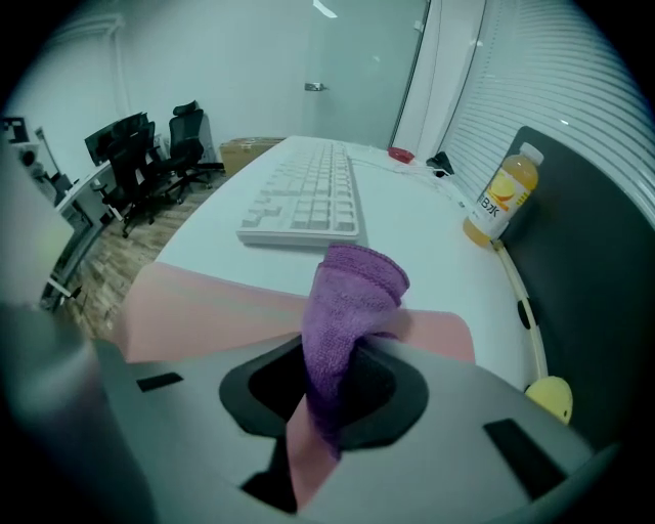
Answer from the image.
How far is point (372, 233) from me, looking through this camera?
202 millimeters
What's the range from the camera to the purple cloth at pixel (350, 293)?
88 millimeters
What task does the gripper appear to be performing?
Handling a cloth at a desk
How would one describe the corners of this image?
Dark and vignetted
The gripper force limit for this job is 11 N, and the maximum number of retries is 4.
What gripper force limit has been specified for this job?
The specified gripper force limit is 11 N.
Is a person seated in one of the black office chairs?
No, nobody is seated there.
